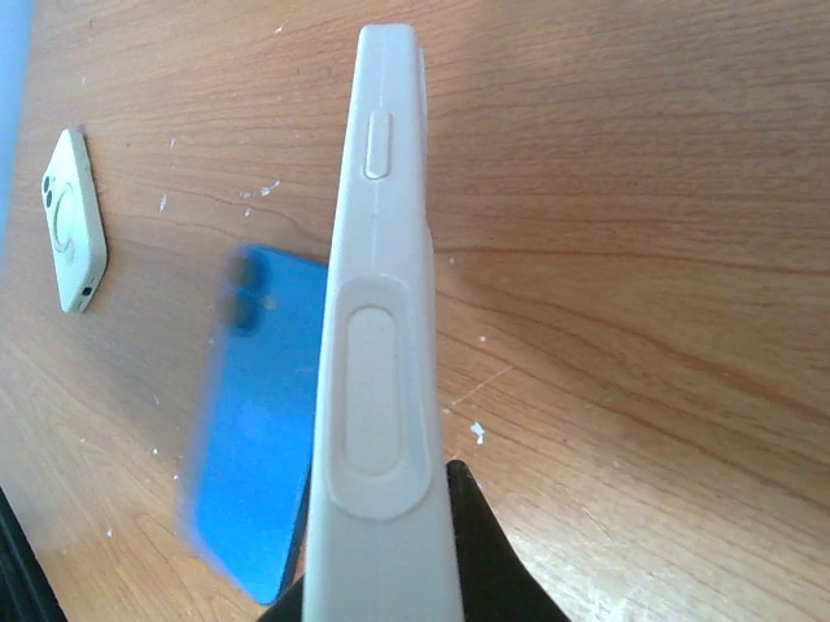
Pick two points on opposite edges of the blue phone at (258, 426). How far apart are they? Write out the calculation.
Real size ≈ 14.6 cm
Edge pixels: (230, 576), (291, 255)
Size in the image = √((291 - 230)² + (576 - 255)²) = 327 px
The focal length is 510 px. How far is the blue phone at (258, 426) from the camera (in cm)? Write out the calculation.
Depth = focal length · real size / size in the image = 510 · 14.6 / 327 = 22.8 cm
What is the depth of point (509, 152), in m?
0.157
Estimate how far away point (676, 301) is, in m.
0.123
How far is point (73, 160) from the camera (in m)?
0.401
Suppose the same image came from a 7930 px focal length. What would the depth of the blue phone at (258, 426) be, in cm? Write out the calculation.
Depth = focal length · real size / size in the image = 7930 · 14.6 / 327 = 354.1 cm
